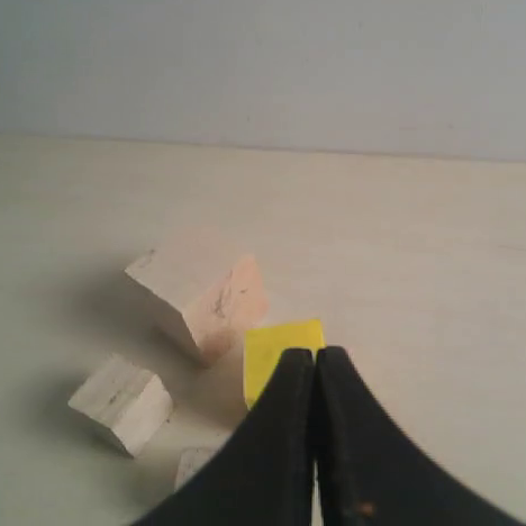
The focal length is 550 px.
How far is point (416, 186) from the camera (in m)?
0.62
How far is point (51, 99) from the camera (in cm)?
79.7
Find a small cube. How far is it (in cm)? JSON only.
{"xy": [125, 401], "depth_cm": 40.6}
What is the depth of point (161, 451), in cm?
42.6
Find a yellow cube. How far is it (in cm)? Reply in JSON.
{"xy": [265, 343], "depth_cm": 41.2}
